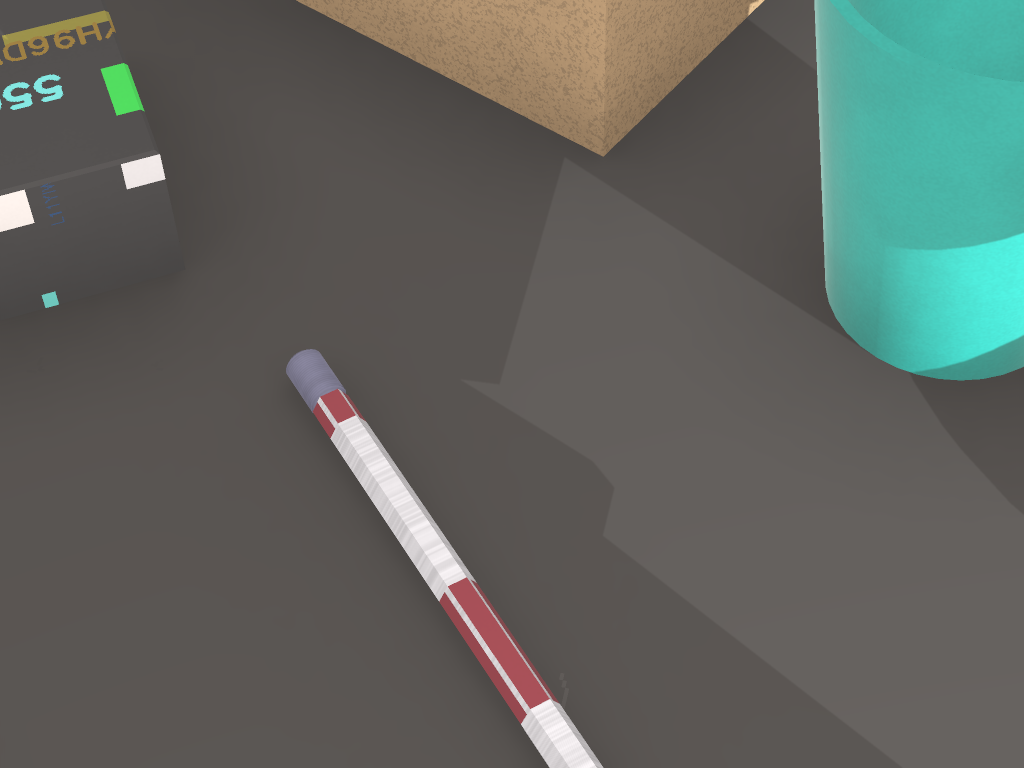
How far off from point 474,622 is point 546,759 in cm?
3.1

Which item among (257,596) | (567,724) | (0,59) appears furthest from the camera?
(0,59)

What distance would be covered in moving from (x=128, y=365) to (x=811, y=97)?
0.572 feet

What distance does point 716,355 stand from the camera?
0.43m

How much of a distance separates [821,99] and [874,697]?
0.380 feet

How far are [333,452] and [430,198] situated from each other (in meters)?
0.08

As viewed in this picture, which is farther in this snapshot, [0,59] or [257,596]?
[0,59]

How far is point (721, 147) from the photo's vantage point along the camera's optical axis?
0.47m

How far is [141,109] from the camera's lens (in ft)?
1.40

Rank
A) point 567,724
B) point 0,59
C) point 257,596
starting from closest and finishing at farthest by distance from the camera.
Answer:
point 567,724
point 257,596
point 0,59

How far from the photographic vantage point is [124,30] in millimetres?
499

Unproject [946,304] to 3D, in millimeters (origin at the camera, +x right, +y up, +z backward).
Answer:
(87, 16, -399)

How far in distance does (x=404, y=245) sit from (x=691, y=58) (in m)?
0.09

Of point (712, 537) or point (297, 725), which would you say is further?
point (712, 537)

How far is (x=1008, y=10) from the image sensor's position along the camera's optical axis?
1.358 feet

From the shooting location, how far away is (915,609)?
1.265ft

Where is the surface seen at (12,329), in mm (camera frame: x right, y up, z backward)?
(-110, 12, -437)

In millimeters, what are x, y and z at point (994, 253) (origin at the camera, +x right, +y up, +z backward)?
(93, 25, -383)

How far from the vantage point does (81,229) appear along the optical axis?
0.43 m

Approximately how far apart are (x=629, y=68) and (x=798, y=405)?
91 mm

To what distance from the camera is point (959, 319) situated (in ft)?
1.32

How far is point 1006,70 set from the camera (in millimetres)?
424
